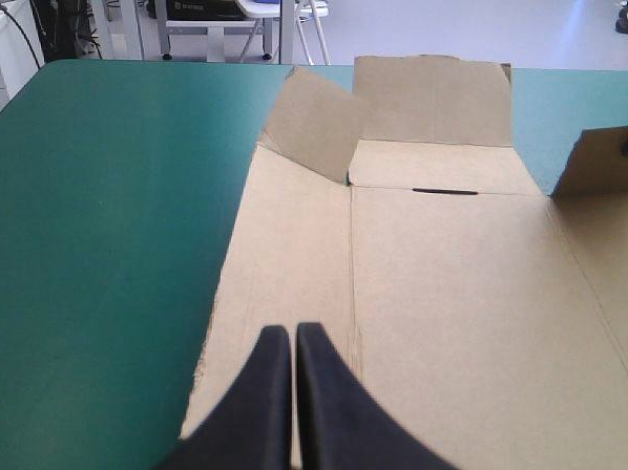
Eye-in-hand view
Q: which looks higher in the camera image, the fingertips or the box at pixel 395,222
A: the box at pixel 395,222
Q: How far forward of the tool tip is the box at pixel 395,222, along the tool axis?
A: about 265 mm
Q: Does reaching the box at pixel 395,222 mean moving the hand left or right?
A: right
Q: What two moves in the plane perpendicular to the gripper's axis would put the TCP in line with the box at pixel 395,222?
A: 82 mm to the right, 64 mm down
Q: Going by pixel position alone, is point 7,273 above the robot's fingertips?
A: yes
